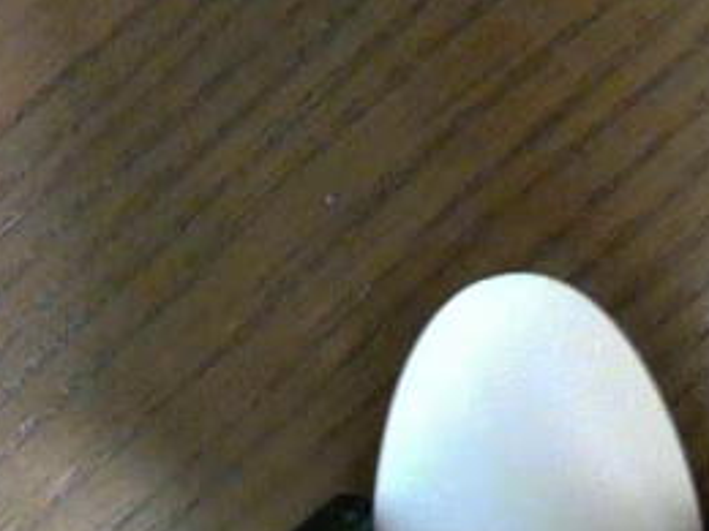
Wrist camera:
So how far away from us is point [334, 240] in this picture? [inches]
The depth of point [334, 240] is 3.6in.
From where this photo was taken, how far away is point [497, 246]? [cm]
From where the picture was taken, point [497, 246] is about 8.8cm away.
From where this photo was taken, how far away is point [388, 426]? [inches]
The estimated depth of point [388, 426] from the camera is 3.7in.
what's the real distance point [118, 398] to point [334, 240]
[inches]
A string stretched from point [118, 398] to point [334, 240] would measure 1.2in.
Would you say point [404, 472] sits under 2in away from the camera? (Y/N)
N
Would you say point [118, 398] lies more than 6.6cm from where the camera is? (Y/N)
Y
